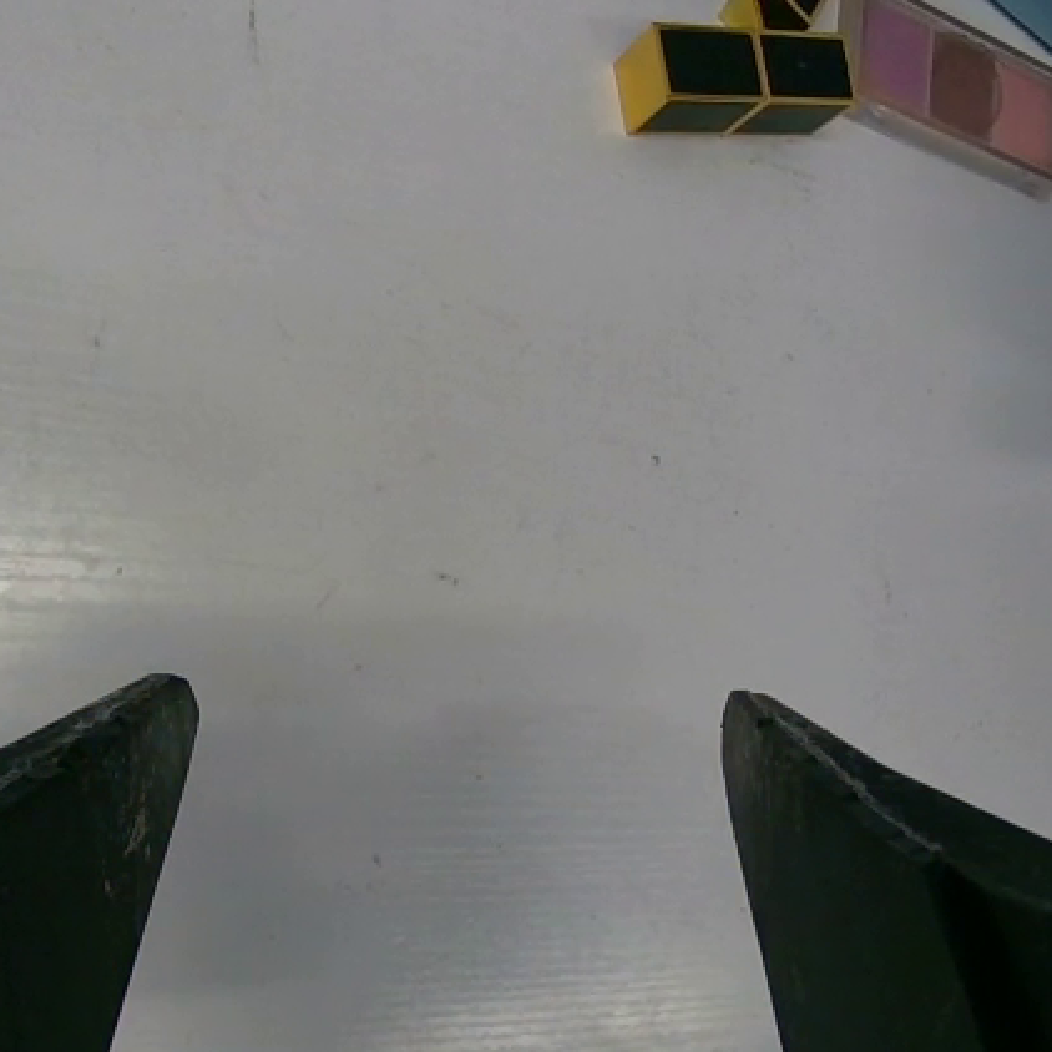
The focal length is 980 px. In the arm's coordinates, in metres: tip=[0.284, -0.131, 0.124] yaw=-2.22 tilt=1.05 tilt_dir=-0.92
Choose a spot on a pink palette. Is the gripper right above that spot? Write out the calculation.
Pink palette: pixel (943, 88)
Going straight down, the gripper lands at: (285, 702)
Offset right in the picture ≈ 0.222 m
Offset up in the picture ≈ 0.219 m
Picture right, in the arm's axes = (cos(yaw), sin(yaw)) = (cos(-2.22), sin(-2.22)) = (-0.605, -0.797)
Picture up, in the arm's axes = (-sin(yaw), cos(yaw)) = (0.797, -0.605)
Move = offset right × picture right + offset up × picture up = 0.222 × (-0.605, -0.797) + 0.219 × (0.797, -0.605) = (0.040, -0.309) m
Target = tip + move = (0.284, -0.131) + (0.040, -0.309) = (0.324, -0.440) m
Length of the move = √(0.040² + (-0.309)²) = 0.312 m
Lined up (within 0.02 m)? 0.312 ≥ 0.02, so no
